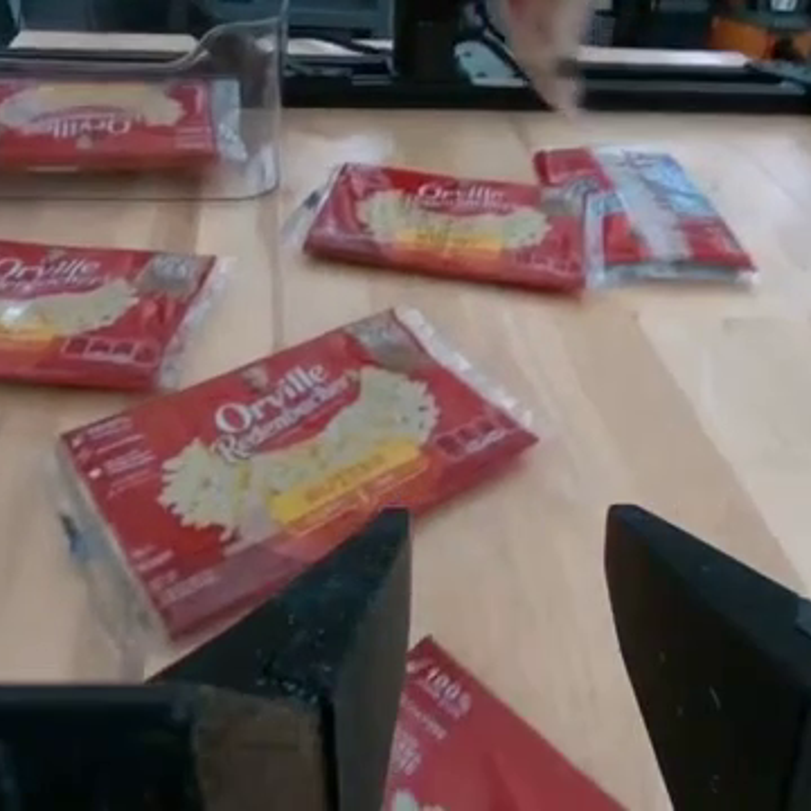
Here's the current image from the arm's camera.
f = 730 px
**Question:** How far forward is the picture-up packet seen at (293, 460), measured from the fingertips along where the gripper points, in cm?
**Answer:** 15.5 cm.

**Question:** In order to align with the picture-up packet seen at (293, 460), should the arm translate left or right?
**Answer:** Left.

